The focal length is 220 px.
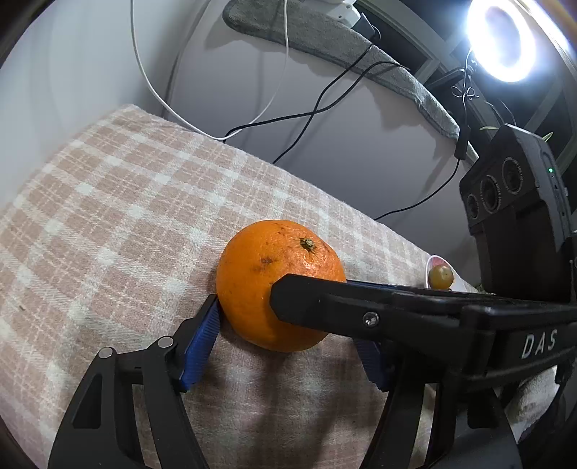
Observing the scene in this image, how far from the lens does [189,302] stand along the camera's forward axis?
11.4cm

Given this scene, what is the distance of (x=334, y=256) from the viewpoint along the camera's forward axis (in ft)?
0.370

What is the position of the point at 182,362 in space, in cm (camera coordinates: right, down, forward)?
(-3.7, 4.4, 6.5)

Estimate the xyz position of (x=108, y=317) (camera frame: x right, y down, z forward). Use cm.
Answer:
(-9.2, 4.0, 8.4)

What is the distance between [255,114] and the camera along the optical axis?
1.053 ft

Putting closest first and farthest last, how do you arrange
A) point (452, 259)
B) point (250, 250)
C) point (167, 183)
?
point (250, 250)
point (167, 183)
point (452, 259)

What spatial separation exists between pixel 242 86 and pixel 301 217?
0.248m

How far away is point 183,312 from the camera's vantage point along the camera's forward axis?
0.109 meters

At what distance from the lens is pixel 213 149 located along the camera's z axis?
19.5 centimetres

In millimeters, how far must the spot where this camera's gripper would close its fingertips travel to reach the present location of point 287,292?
51

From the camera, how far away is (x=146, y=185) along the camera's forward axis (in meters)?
0.139

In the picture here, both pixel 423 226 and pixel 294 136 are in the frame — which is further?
pixel 423 226

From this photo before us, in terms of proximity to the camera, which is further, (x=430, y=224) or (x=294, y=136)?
(x=430, y=224)

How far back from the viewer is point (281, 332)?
0.301 feet

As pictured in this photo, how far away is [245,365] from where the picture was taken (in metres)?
0.110

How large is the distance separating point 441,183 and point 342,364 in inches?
17.03

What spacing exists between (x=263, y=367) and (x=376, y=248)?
0.184 metres

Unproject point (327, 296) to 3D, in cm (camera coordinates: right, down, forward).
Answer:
(1.4, 1.9, 7.2)

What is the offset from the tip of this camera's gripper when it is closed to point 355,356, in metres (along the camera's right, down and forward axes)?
(0.054, 0.054, 0.015)

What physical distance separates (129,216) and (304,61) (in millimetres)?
306

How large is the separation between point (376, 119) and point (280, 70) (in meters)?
0.174

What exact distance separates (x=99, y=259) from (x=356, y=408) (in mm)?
195

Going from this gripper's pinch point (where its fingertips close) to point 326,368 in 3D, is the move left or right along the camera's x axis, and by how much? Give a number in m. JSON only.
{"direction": "right", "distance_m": 0.029}

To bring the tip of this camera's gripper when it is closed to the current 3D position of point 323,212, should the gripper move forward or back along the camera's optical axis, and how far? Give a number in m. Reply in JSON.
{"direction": "forward", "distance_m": 0.091}

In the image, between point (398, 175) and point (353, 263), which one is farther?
point (398, 175)

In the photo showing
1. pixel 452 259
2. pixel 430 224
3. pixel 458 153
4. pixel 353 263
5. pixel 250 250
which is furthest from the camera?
pixel 452 259

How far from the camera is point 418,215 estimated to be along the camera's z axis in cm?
45.2
